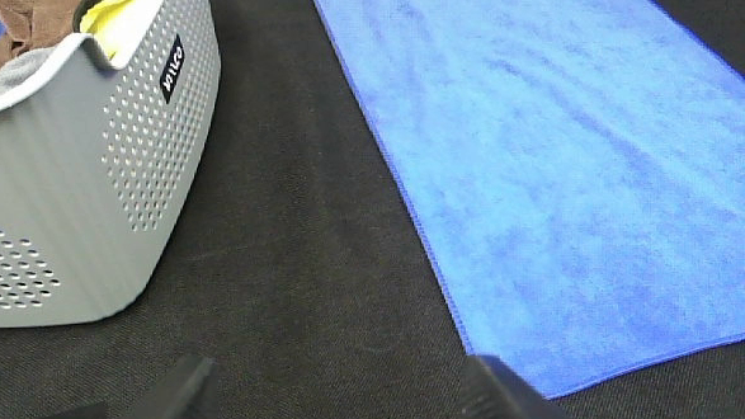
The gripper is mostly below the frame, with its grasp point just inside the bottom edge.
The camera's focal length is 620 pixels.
How far in the gripper's pointing direction does the dark label lie beyond the fingertips? -> 38 centimeters
Estimate how far the dark label sits to the left or right of the gripper tips. -> left by 11 centimeters
